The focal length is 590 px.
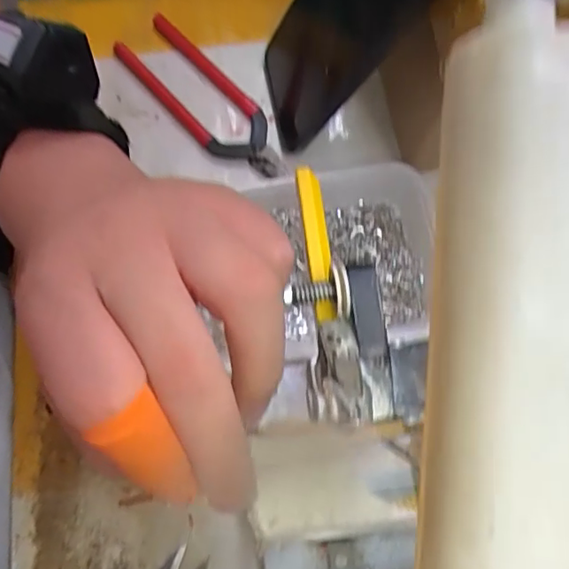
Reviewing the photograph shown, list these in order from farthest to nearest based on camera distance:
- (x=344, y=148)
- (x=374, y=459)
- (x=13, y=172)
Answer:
1. (x=344, y=148)
2. (x=374, y=459)
3. (x=13, y=172)

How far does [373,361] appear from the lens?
0.206 m

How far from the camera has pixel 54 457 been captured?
321 millimetres

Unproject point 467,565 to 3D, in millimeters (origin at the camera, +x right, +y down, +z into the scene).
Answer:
(20, 31, 67)

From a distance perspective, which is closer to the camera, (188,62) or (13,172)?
(13,172)

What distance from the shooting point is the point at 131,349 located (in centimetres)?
15.6

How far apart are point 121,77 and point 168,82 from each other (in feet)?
0.099

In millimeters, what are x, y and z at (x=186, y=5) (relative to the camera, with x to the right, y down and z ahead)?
(-64, -182, 381)

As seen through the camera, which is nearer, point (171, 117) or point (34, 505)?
point (34, 505)

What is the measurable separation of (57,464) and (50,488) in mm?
12

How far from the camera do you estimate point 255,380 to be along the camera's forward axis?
0.579 ft

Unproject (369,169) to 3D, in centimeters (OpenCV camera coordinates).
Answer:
(4.9, -6.6, 34.1)

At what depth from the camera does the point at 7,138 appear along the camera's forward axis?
0.821 feet

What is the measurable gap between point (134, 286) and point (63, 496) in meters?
0.203

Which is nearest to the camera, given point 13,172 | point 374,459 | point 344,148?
point 13,172

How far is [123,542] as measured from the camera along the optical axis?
31.1 centimetres

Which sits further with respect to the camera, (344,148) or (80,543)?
(344,148)

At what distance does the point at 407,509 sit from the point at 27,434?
0.680ft

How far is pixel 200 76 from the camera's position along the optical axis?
383 millimetres

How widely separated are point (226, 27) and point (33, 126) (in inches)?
7.31

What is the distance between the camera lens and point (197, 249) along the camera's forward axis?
0.549 feet

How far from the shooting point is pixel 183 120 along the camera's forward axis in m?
0.372

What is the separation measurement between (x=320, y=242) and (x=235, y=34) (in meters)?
0.209
